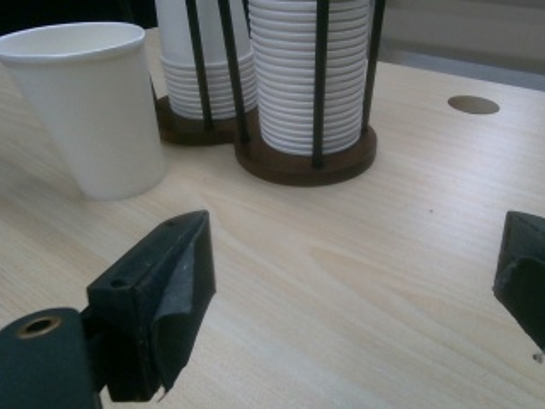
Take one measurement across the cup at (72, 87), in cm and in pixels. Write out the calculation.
Real span ≈ 11.0 cm
Edge pixels: (63, 25), (90, 197)
Span in the image = √((90 − 63)² + (197 − 25)²) = 174 px
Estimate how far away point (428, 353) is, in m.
0.148
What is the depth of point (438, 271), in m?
0.183
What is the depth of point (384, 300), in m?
0.169
